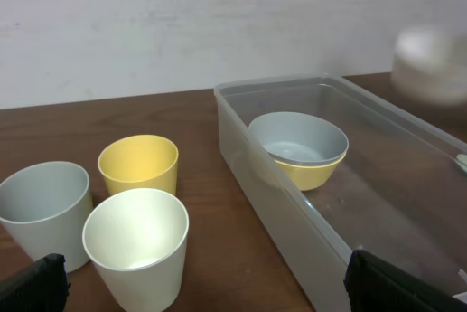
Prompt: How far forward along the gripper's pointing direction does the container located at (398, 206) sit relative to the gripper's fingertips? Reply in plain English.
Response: Still 21.2 centimetres.

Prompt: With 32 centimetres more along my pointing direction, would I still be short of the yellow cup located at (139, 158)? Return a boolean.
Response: false

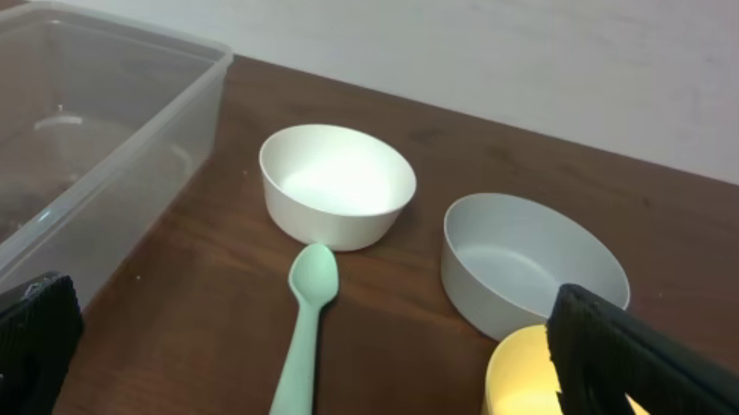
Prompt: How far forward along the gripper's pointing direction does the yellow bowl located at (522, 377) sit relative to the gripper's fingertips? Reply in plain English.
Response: Still 11.4 centimetres.

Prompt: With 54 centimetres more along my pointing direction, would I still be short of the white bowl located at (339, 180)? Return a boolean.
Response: false

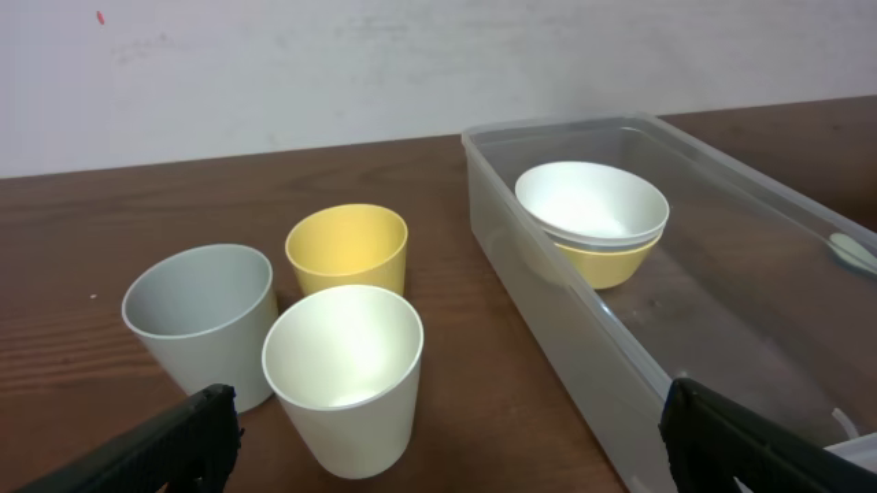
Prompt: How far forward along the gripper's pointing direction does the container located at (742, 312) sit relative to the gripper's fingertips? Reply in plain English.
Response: Still 21.2 centimetres.

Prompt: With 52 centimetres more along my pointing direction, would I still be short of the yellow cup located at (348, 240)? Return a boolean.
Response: false

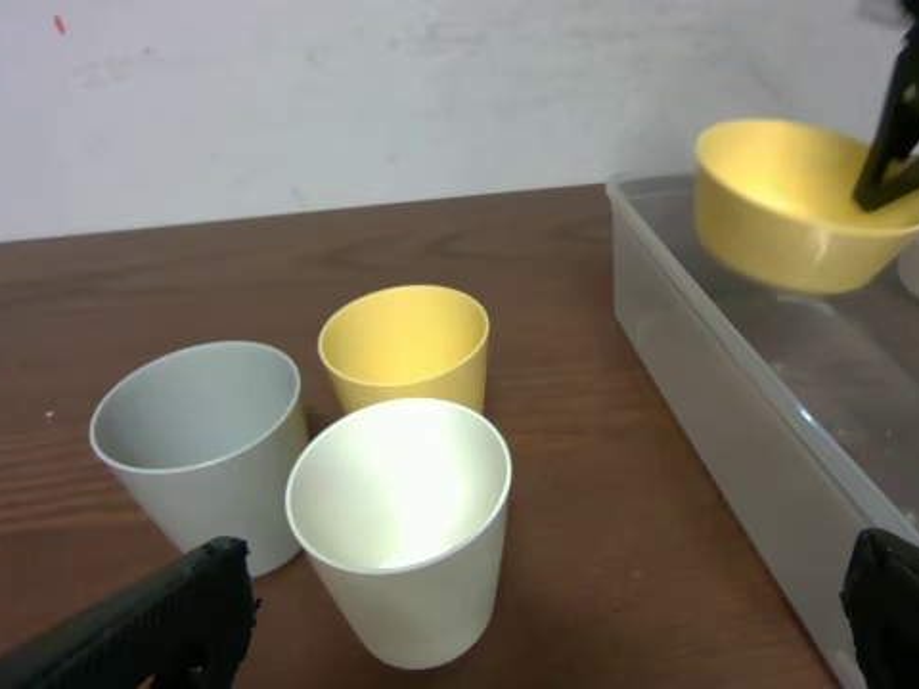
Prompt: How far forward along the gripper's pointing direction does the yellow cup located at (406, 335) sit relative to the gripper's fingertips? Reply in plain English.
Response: Still 21.5 centimetres.

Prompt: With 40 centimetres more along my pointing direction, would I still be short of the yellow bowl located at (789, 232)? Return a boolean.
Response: false

